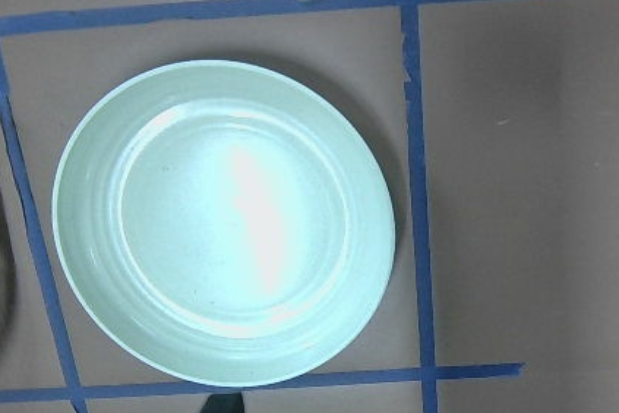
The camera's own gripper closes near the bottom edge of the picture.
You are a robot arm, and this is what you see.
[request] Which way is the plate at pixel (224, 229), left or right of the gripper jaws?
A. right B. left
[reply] B. left
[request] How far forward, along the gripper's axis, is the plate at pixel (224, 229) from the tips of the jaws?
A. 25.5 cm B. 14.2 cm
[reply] A. 25.5 cm
